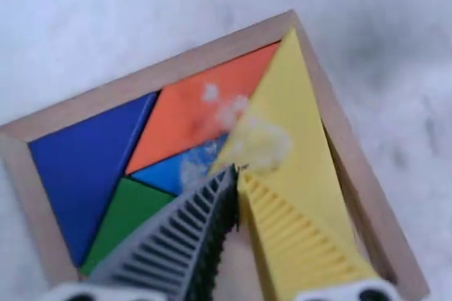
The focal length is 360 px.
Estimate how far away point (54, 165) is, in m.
0.133
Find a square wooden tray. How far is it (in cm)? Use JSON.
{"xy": [389, 254], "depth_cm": 14.1}
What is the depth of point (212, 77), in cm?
13.8
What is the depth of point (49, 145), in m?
0.133
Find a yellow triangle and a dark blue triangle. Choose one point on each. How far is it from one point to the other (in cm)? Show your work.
Yellow triangle: pixel (277, 140), depth ≈ 13.6 cm
Dark blue triangle: pixel (81, 159), depth ≈ 13.3 cm
Difference across the image ≈ 7.2 cm
Depth difference = 13.6 - 13.3 = 0.3 cm
Distance = sqrt(difference across the image^2 + depth difference^2) = sqrt(7.2^2 + 0.3^2) = 7.2 cm
